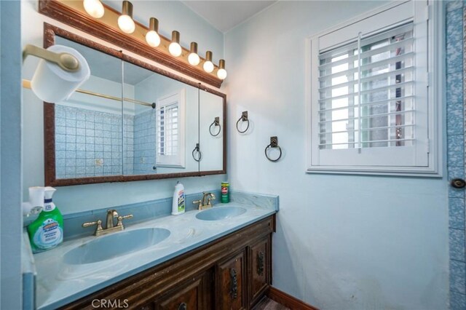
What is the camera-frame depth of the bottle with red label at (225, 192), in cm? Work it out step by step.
Opposite edges: (225, 181), (225, 203)
Real span across the view: about 20.6 cm
Span in the image = 203 - 181 = 22 px
Focal length: about 190 px
Depth = focal length * real span / span in the image = 190 * 20.6 / 22 = 177.9 cm
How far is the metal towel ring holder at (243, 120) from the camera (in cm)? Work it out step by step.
Opposite edges: (243, 111), (243, 133)
Real span across the view: about 21.2 cm
Span in the image = 133 - 111 = 22 px
Depth = focal length * real span / span in the image = 190 * 21.2 / 22 = 183.1 cm
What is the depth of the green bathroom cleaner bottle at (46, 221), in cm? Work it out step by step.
Opposite edges: (44, 187), (57, 246)
Real span across the view: about 27.1 cm
Span in the image = sqrt((57 - 44)^2 + (246 - 187)^2) = 60 px
Depth = focal length * real span / span in the image = 190 * 27.1 / 60 = 85.8 cm
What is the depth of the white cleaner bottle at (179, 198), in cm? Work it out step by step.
Opposite edges: (178, 181), (178, 214)
Real span across the view: about 25.0 cm
Span in the image = 214 - 181 = 33 px
Depth = focal length * real span / span in the image = 190 * 25.0 / 33 = 143.9 cm
